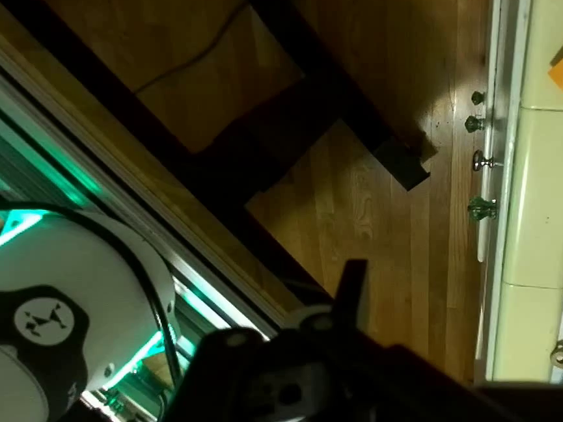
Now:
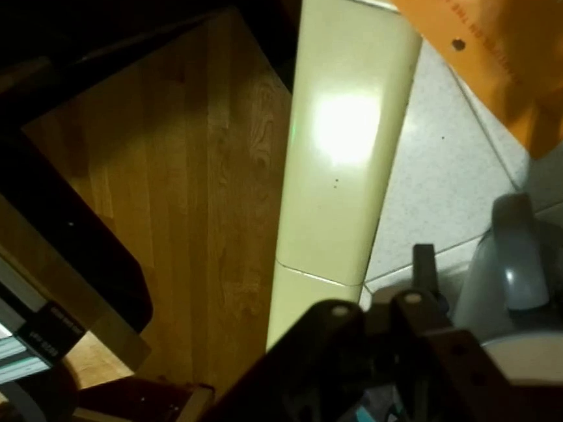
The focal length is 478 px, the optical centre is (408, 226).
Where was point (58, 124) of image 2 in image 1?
hidden
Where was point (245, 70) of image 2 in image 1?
[341, 161]
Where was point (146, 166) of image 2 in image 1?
hidden
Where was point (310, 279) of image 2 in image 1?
[529, 290]
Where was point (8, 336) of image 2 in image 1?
hidden
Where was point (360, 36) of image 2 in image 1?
[559, 128]
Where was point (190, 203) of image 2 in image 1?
hidden
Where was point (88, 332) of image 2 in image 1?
hidden
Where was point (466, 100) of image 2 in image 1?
out of view
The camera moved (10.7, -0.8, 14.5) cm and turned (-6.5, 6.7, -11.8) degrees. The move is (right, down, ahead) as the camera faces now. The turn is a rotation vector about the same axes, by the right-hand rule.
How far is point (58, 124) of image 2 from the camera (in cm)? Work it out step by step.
In image 1: hidden, so can't triangulate
Depth ≈ 132.5 cm
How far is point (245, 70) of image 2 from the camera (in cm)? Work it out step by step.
In image 1: (341, 161)
Lens distortion: small
Corrected for the turn = (341, 161) rotated by (6.5, -6.7, 11.8) degrees = (302, 84)
Parallax in x = 302 - 245 = 57 px
Pixels from centre = 302 - 408 = -106 px
Depth = (focal length * move right - pixels from centre * move ahead) / parallax = (478 * 10.7 - (-106) * 14.5) / 57 = (5114.6 - (-1537)) / 57 = 6651.6 / 57 = 116.7 cm
